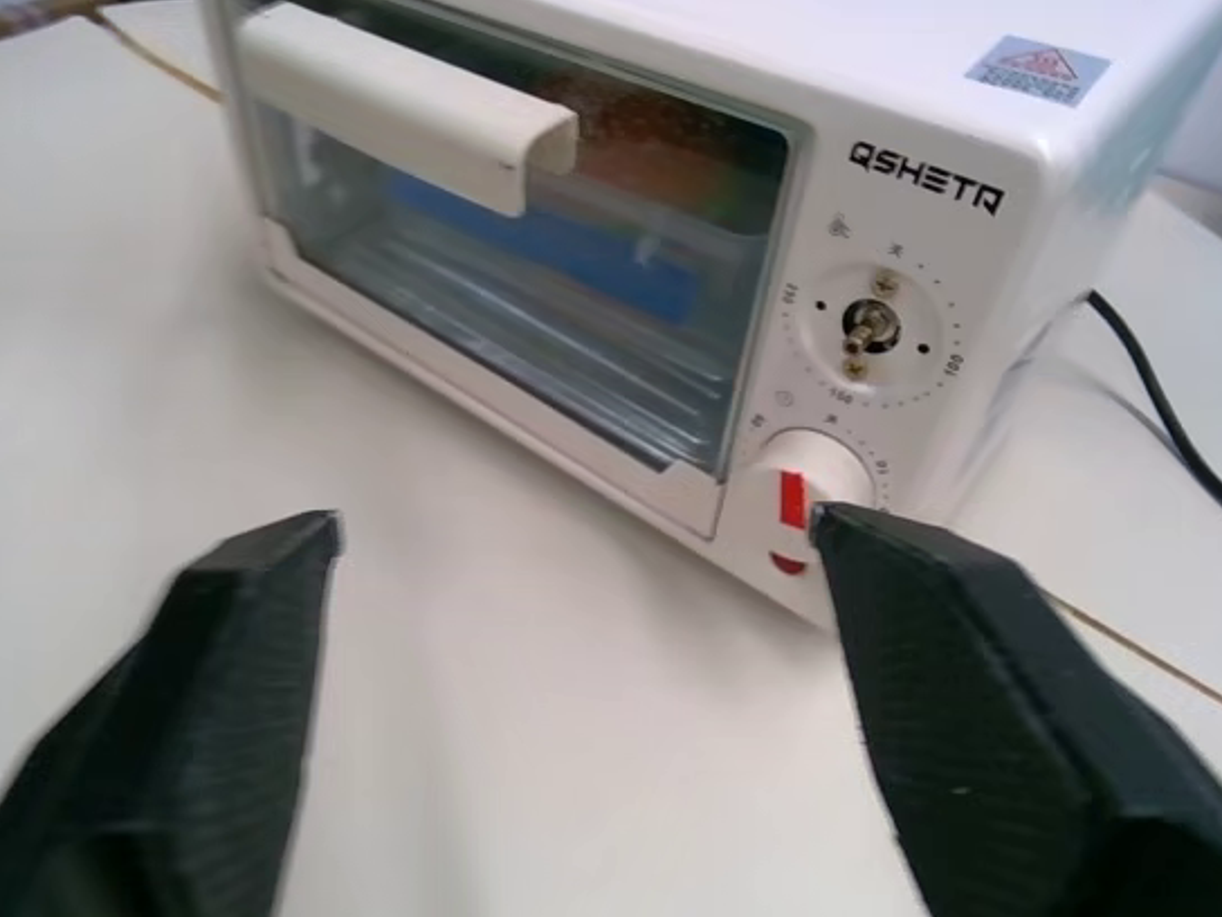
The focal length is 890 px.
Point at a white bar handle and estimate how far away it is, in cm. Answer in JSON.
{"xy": [407, 109], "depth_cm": 24.6}
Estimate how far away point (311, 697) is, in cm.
8.9
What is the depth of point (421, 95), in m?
0.244
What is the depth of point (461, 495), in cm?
35.9
